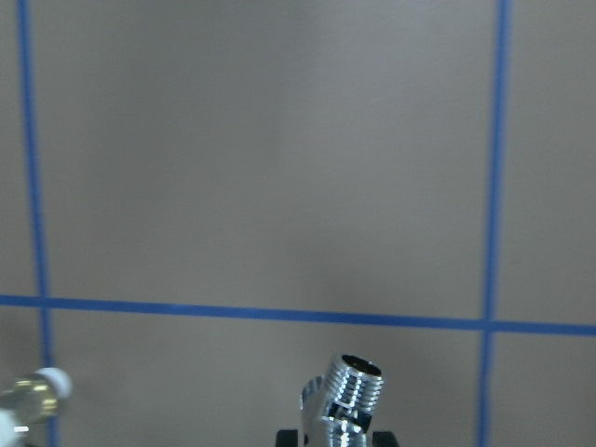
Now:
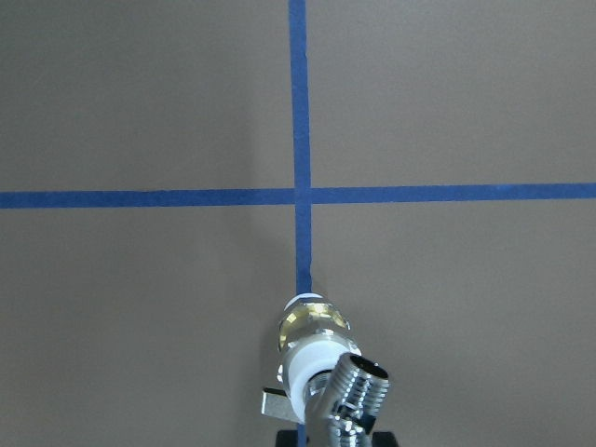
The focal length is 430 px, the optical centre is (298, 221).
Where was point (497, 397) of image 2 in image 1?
out of view
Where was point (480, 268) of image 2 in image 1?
[167, 361]
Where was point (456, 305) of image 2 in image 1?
[151, 385]
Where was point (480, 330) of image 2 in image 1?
[168, 403]
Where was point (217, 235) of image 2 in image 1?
out of view
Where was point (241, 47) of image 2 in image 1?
[6, 205]
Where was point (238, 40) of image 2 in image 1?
[5, 200]
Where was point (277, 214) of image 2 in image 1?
[30, 313]
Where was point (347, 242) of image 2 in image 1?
[76, 335]
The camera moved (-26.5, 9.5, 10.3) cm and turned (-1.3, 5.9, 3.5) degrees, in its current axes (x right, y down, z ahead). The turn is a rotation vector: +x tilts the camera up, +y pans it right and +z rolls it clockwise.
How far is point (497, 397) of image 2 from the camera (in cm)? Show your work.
Match in image 1: out of view, so can't triangulate
Depth by eye ≈ 28.4 cm
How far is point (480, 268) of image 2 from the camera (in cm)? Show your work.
Match in image 1: (167, 361)
Lens distortion: small
With the camera's turn undone = (167, 361) rotated by (1.3, -5.9, -3.5) degrees = (127, 365)
Parallax in x = 127 − 480 = -353 px
Pixels from centre = 127 − 298 = -171 px
Depth = (focal length × move right − pixels from centre × move ahead) / parallax = (430 × (-26.5) − (-171) × 10.3) / (-353) = (-11395 − (-1761.3)) / (-353) = -9633.7 / (-353) = 27.3 cm
